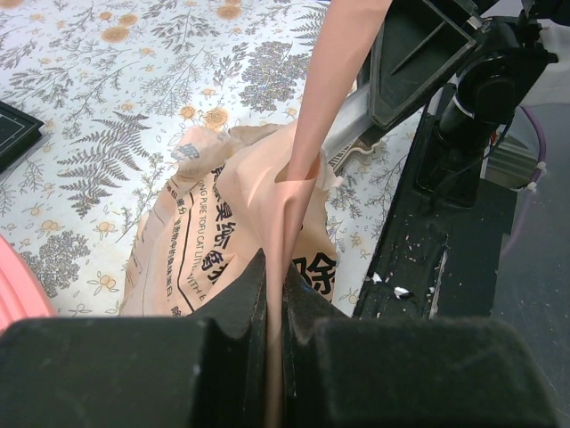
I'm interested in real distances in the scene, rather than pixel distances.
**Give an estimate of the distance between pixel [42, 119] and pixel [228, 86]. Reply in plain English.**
Roughly 9.5 inches.

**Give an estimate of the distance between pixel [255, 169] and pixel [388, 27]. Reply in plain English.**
Roughly 6.7 inches.

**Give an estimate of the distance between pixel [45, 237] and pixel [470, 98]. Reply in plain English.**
Roughly 18.1 inches.

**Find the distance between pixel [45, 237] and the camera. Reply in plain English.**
Pixel [45, 237] sits about 14.1 inches away.

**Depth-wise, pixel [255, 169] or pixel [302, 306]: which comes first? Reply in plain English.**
Going with pixel [302, 306].

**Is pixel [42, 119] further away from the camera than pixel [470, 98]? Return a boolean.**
true

